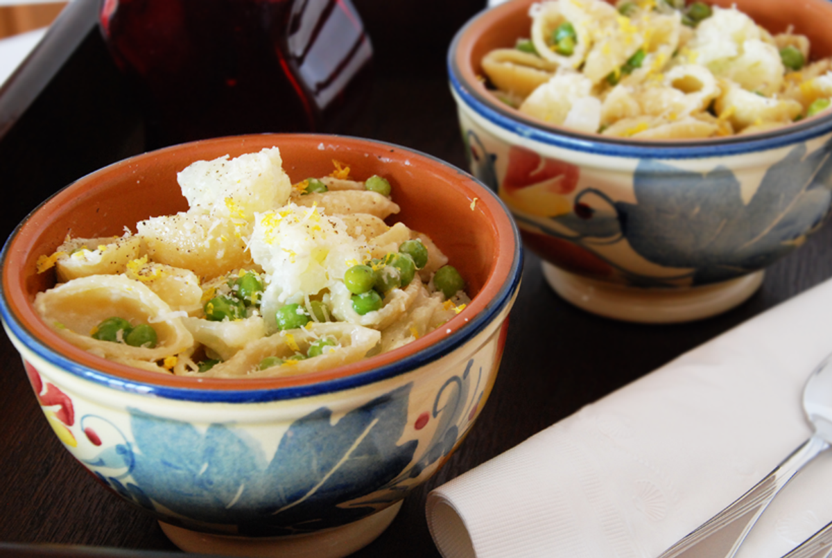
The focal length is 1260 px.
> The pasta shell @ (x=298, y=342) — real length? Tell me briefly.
47 millimeters, roughly.
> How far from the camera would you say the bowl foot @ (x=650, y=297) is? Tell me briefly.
Looks like 425 millimeters.
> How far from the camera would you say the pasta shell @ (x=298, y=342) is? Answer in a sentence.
It's 303 millimeters away.
